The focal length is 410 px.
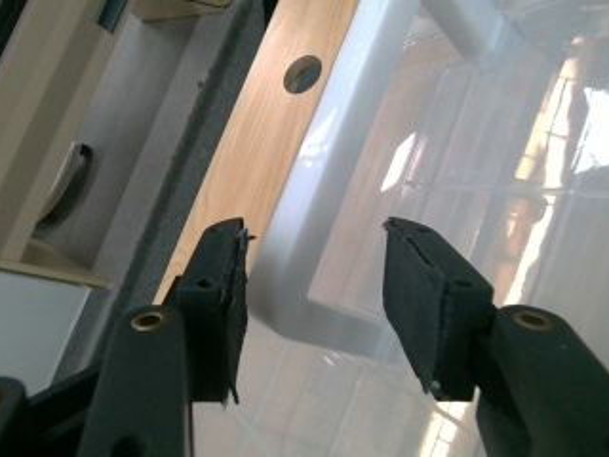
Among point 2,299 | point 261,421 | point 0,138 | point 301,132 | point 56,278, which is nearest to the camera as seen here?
point 261,421

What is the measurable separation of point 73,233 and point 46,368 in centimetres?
55.7

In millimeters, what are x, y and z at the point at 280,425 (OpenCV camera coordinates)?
(-21, 173, 360)

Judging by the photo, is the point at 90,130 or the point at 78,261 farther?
the point at 90,130

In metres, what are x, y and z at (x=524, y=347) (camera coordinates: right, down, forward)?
(0.032, 0.018, 0.063)

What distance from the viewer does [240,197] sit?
46.0cm

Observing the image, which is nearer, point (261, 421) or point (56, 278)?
point (261, 421)

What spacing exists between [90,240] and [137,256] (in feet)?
1.01

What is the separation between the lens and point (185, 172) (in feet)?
4.63

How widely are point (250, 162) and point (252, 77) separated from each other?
0.12 meters

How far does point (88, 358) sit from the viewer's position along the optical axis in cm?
140.1

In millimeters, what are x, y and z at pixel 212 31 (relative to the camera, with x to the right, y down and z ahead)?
(-356, -758, 1553)

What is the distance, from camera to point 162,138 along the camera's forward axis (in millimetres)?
1522

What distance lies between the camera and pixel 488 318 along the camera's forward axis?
0.07m

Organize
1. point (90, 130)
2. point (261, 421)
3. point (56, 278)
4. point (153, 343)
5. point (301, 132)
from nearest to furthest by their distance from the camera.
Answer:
1. point (153, 343)
2. point (261, 421)
3. point (301, 132)
4. point (56, 278)
5. point (90, 130)

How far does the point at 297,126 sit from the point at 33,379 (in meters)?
1.37

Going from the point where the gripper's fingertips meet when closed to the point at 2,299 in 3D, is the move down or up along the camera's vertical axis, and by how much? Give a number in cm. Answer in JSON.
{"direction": "down", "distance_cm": 20.7}

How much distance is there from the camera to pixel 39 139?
115.7 cm

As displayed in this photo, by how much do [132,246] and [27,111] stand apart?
0.54m

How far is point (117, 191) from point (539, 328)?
1.70 m

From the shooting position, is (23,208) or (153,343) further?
(23,208)

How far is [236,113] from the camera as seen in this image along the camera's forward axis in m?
0.50

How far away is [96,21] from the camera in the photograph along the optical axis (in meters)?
1.21

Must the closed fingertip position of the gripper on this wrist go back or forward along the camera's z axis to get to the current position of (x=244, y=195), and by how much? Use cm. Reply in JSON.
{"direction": "forward", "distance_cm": 34.4}

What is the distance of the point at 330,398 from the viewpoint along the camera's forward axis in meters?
0.35

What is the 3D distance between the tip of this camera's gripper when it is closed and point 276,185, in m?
0.33

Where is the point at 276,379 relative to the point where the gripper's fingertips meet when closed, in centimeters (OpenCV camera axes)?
(-2.8, 13.2, 26.1)
